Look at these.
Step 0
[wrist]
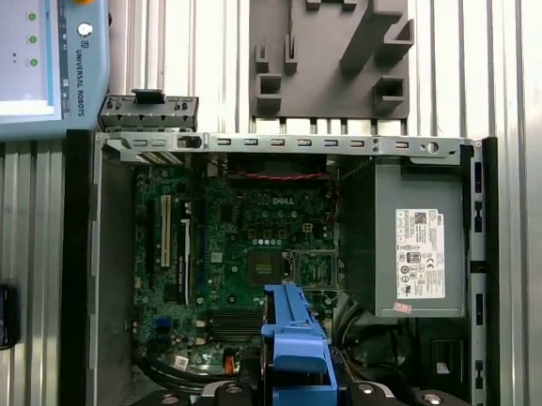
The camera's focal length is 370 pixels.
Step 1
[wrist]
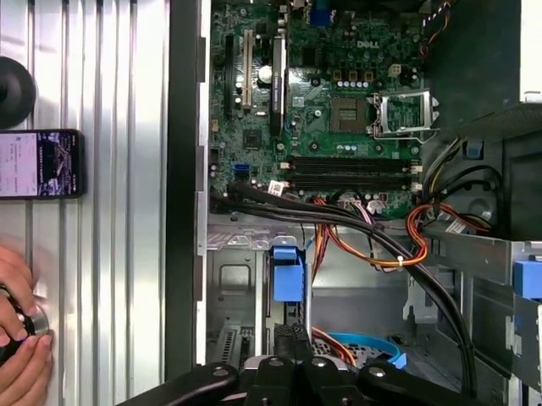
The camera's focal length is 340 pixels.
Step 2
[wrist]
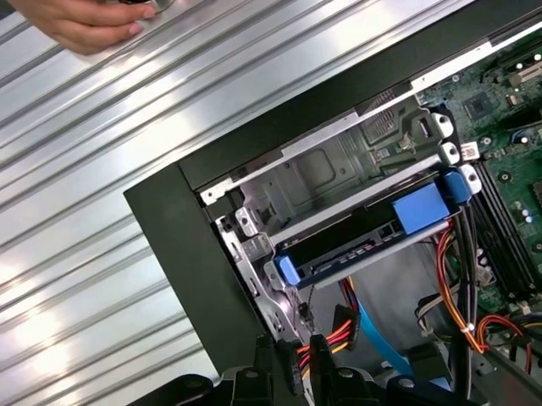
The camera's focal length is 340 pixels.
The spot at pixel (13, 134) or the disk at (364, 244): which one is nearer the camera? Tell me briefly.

The disk at (364, 244).

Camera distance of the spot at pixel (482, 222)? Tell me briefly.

Close to 31.4 centimetres.

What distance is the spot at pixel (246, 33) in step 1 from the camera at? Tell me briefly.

Maybe 37.0 centimetres.

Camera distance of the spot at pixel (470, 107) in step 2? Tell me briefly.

Roughly 31.4 centimetres from the viewpoint.

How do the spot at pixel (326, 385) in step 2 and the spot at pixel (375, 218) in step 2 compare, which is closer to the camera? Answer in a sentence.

That's the spot at pixel (326, 385) in step 2.

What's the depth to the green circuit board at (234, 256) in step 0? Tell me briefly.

Depth: 45.4 centimetres.

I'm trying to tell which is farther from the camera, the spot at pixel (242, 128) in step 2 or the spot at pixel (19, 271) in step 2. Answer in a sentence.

That would be the spot at pixel (19, 271) in step 2.

